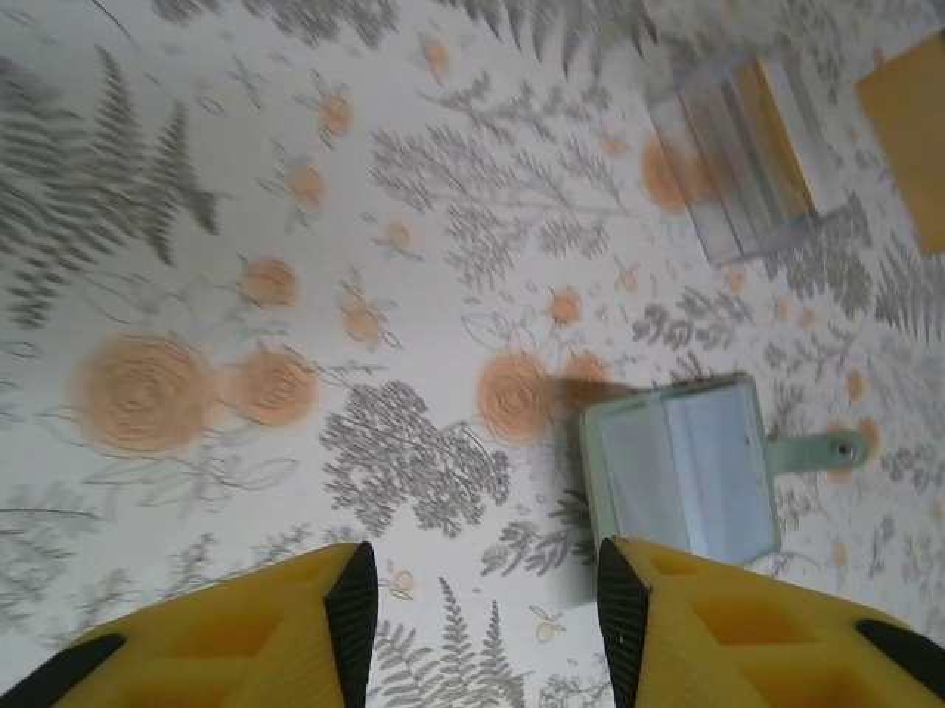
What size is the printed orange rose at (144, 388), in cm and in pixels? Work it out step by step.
Real size ≈ 3.8 cm
Edge pixels: (144, 338), (144, 453)
Size in pixels = 453 − 338 = 115 px
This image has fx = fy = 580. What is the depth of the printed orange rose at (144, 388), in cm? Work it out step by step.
Depth = focal length × real size / size in pixels = 580 × 3.8 / 115 = 19.2 cm
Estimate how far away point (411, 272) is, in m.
0.245
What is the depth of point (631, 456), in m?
0.272
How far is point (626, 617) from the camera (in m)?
0.078
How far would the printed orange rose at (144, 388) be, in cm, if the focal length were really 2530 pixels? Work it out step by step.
Depth = focal length × real size / size in pixels = 2530 × 3.8 / 115 = 83.6 cm
